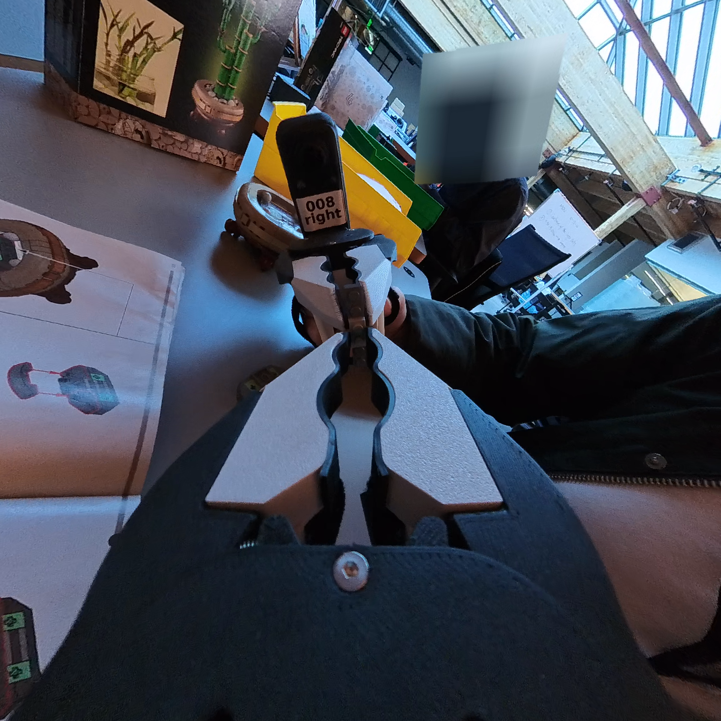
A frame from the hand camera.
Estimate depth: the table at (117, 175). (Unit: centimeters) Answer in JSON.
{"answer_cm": 28.5}
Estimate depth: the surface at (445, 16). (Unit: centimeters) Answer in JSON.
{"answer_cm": 481.2}
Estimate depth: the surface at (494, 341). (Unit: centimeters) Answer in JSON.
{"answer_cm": 38.8}
